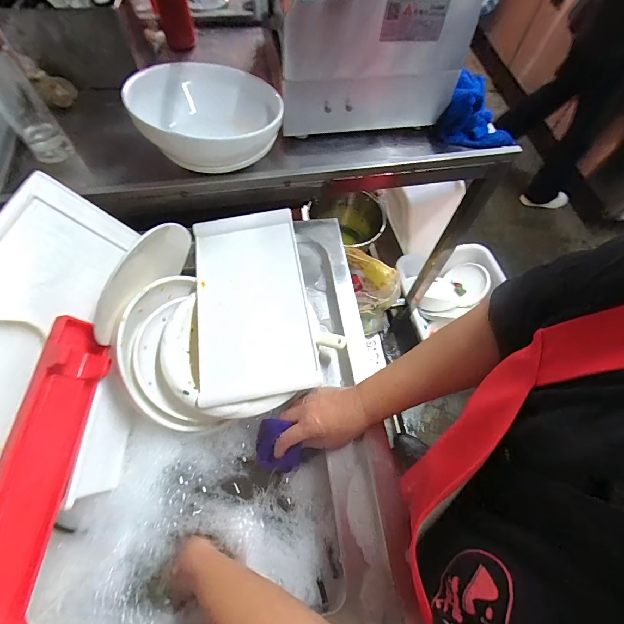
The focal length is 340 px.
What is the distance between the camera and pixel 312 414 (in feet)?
1.459

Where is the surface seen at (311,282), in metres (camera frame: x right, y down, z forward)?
(-0.001, -0.051, 0.596)

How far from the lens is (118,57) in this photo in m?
0.694

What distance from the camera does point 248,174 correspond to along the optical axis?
1.929ft

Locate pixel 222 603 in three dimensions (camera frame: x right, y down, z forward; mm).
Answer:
(-89, 292, 339)

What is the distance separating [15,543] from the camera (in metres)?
0.382

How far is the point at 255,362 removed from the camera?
0.515 meters

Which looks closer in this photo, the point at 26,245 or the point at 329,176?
the point at 26,245

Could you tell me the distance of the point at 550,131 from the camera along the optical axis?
1757 millimetres

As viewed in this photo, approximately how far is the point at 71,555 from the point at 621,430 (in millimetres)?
600

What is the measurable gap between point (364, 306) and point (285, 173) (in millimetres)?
556

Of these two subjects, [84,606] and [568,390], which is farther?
[84,606]

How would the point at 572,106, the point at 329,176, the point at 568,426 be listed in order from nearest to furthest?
the point at 568,426
the point at 329,176
the point at 572,106

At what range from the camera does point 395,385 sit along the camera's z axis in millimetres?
415

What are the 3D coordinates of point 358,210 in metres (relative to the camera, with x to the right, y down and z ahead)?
(0.193, -0.425, 1.416)

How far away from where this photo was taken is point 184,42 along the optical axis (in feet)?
2.578

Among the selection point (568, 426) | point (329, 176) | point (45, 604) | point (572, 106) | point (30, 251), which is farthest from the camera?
point (572, 106)

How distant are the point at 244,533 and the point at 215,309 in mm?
325

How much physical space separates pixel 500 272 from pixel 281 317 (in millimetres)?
1092

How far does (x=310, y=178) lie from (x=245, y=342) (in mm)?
321

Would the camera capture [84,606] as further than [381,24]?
No

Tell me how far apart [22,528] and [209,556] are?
0.217m

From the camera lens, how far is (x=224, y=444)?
1.686 feet
